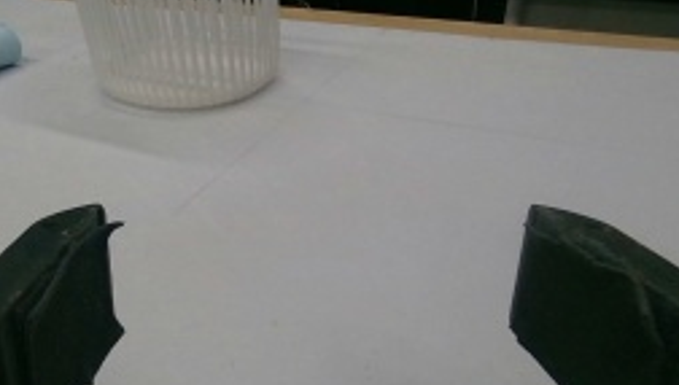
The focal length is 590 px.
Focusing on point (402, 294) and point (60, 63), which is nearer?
point (402, 294)

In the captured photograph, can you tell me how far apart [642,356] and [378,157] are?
23.2 centimetres

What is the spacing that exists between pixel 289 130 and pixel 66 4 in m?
0.384

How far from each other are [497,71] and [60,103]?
0.935 ft

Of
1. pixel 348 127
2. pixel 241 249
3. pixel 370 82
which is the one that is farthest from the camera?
pixel 370 82

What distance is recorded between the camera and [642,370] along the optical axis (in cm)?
7.6

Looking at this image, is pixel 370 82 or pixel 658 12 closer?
pixel 370 82

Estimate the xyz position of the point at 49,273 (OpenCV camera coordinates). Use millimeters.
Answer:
(-37, 10, 70)

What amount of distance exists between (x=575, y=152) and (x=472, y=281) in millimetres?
119

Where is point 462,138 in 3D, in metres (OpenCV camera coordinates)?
(0.063, -0.028, 0.320)

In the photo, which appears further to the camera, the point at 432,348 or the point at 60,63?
the point at 60,63

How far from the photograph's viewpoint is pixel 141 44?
329mm

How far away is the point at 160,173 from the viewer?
0.957ft

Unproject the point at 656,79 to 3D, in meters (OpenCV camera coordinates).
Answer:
(0.189, -0.068, 0.383)

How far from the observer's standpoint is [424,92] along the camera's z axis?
37.1 cm

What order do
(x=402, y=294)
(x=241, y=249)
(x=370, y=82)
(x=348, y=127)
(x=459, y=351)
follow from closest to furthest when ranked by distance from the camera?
(x=459, y=351) < (x=402, y=294) < (x=241, y=249) < (x=348, y=127) < (x=370, y=82)

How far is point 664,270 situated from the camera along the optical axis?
0.263ft

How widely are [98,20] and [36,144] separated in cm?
8.1

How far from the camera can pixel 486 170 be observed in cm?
29.2

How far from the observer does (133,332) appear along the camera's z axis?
19.8 cm

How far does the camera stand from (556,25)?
1638 mm

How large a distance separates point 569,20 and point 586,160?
4.804 feet

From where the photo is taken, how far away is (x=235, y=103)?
1.190 feet
